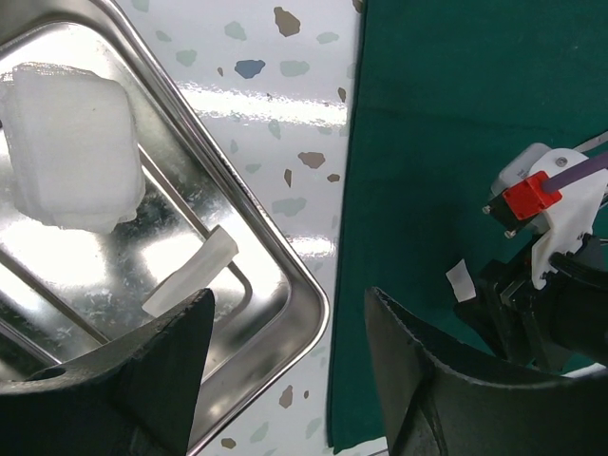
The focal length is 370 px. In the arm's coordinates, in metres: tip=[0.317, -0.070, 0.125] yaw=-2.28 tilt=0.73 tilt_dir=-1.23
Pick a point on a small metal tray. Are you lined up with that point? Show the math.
Small metal tray: pixel (74, 287)
Where the gripper would land if lowered straight down: (228, 232)
Offset right in the image ≈ -0.091 m
Offset up in the image ≈ -0.024 m
Image right, in the arm's axes = (cos(yaw), sin(yaw)) = (cos(-2.28), sin(-2.28)) = (-0.651, -0.759)
Image up, in the arm's axes = (-sin(yaw), cos(yaw)) = (0.759, -0.651)
Move = offset right × image right + offset up × image up = -0.091 × (-0.651, -0.759) + (-0.024) × (0.759, -0.651) = (0.041, 0.085) m
Target = tip + move = (0.317, -0.070) + (0.041, 0.085) = (0.358, 0.015) m
Length of the move = √(0.041² + 0.085²) = 0.094 m
Lined up (within 0.02 m)? 0.094 ≥ 0.02, so no
